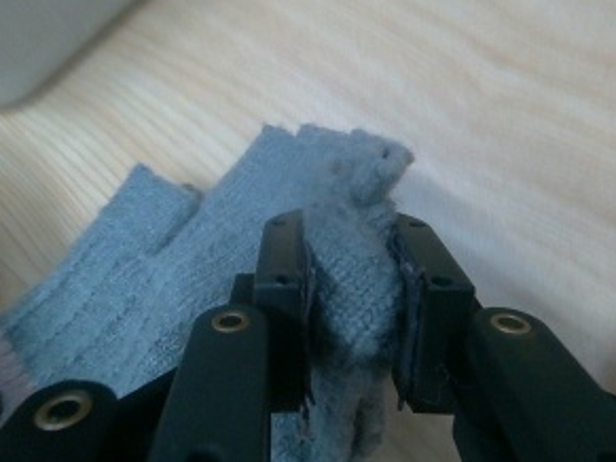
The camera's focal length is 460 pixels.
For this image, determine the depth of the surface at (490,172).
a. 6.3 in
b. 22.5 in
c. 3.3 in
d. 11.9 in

a.

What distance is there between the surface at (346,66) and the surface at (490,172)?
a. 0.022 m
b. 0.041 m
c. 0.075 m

c.

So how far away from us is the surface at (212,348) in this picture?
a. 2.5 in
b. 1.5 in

a.

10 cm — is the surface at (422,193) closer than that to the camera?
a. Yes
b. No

b.

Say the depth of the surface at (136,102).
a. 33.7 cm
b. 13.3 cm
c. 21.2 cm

c.

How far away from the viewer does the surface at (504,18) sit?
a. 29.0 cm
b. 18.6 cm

b.

